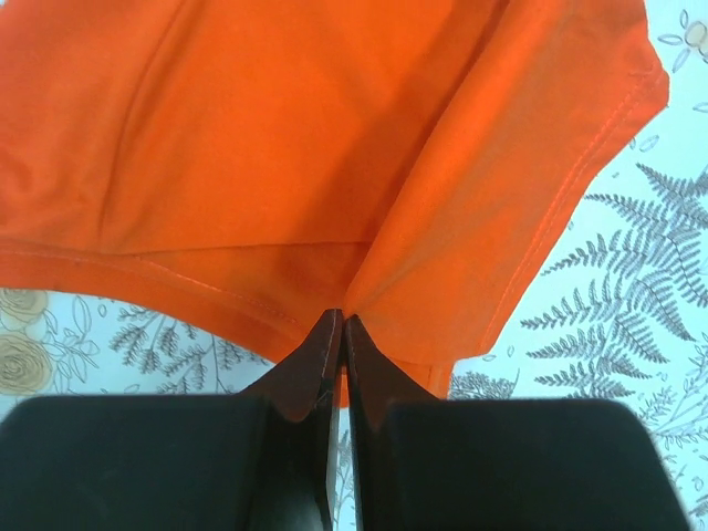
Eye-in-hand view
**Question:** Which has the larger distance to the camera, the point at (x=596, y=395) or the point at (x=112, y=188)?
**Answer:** point at (x=596, y=395)

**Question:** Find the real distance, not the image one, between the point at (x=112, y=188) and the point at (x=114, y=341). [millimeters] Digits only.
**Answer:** 84

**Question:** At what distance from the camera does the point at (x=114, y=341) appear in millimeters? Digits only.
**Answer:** 225

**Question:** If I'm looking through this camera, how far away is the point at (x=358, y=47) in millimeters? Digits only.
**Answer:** 179

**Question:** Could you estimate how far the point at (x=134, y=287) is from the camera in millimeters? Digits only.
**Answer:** 211

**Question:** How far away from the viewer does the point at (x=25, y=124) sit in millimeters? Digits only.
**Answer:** 179

